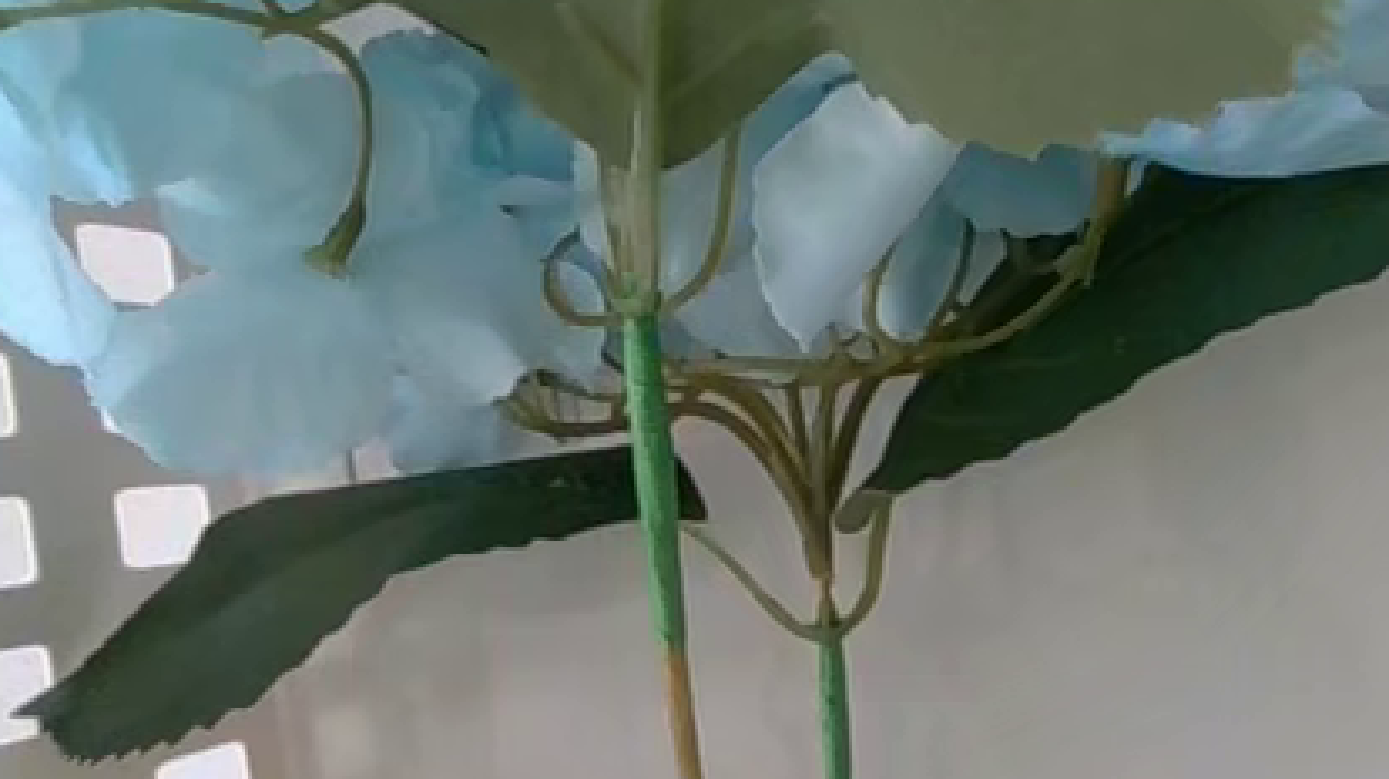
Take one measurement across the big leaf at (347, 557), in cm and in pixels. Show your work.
True size ~ 9.8 cm
Opposite edges: (28, 713), (553, 457)
Size in pixels = sqrt((553 - 28)**2 + (713 - 457)**2) = 584 px
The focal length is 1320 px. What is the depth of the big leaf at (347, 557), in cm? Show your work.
Distance from the camera = focal length * true size / size in pixels = 1320 * 9.8 / 584 = 22.2 cm
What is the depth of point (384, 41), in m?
0.180
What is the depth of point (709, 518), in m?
0.231
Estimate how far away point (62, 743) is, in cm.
20.5
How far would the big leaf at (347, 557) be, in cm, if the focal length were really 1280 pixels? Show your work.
Distance from the camera = focal length * true size / size in pixels = 1280 * 9.8 / 584 = 21.5 cm
